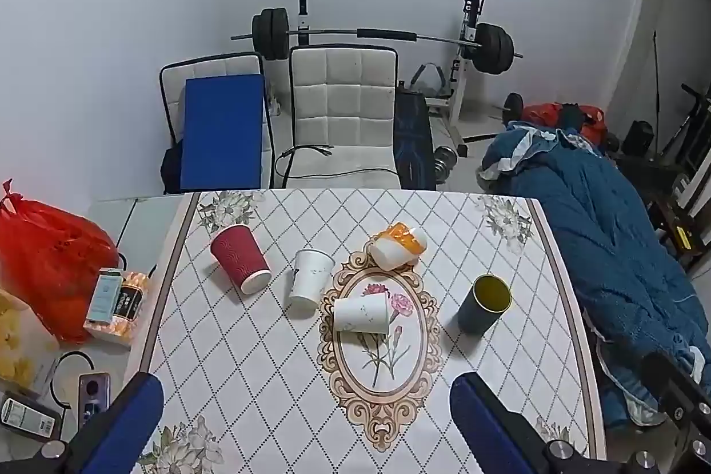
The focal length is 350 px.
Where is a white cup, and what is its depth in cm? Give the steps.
Pixel: (313, 266)
Edges: (307, 305), (316, 250)
Apparent span = √((316 − 307)² + (305 − 250)²) = 56 px
Physical span ≈ 9.7 cm
Distance = focal length × physical span / apparent span = 350 × 9.7 / 56 = 60.6 cm
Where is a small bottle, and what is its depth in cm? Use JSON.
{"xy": [27, 418], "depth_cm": 41.8}
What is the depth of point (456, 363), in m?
0.550
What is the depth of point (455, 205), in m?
0.754
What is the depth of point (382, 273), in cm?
66.1
